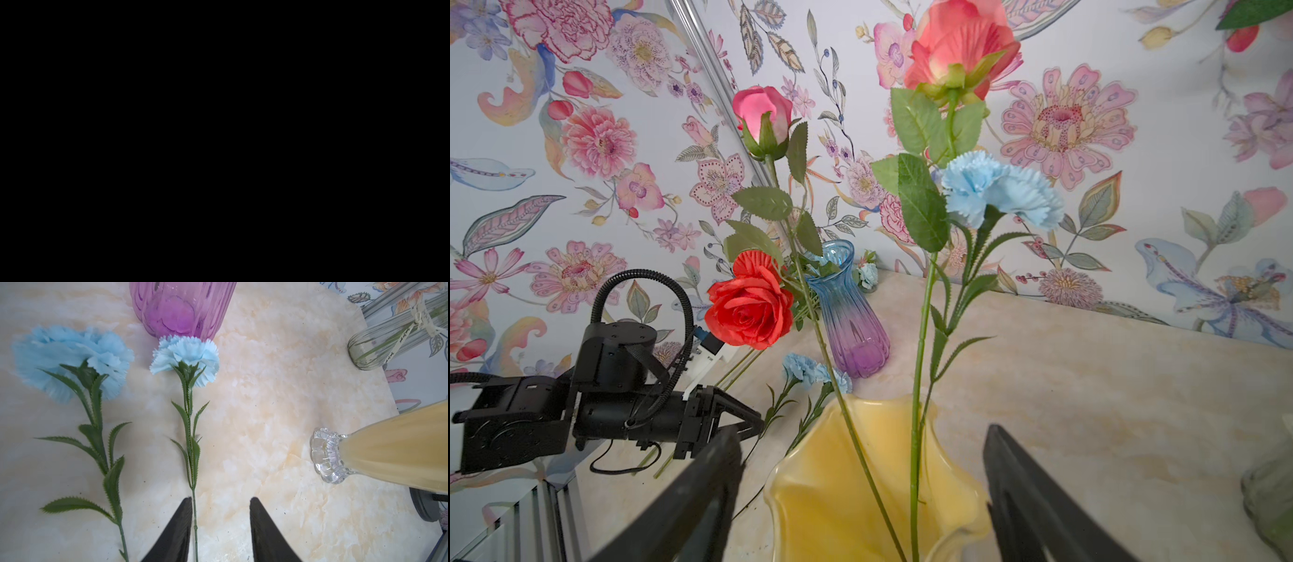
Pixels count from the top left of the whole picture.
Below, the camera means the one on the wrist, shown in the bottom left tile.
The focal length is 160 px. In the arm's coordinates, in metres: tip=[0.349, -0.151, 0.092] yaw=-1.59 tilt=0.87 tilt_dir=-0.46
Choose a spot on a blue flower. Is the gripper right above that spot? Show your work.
Blue flower: at (70, 359)
Where the gripper would land: (186, 491)
Gap right in the picture ≈ -0.101 m
Gap up in the picture ≈ 0.091 m
Picture right, in the arm's axes = (cos(yaw), sin(yaw)) = (cos(-1.59), sin(-1.59)) = (-0.019, -1.000)
Picture up, in the arm's axes = (-sin(yaw), cos(yaw)) = (1.000, -0.019)
Move = gap right × picture right + gap up × picture up = -0.101 × (-0.019, -1.000) + 0.091 × (1.000, -0.019) = (0.093, 0.099) m
Target = tip + move = (0.349, -0.151) + (0.093, 0.099) = (0.442, -0.052) m
Length of the move = √(0.093² + 0.099²) = 0.136 m
Lined up (within 0.02 m)? 0.136 ≥ 0.02, so no
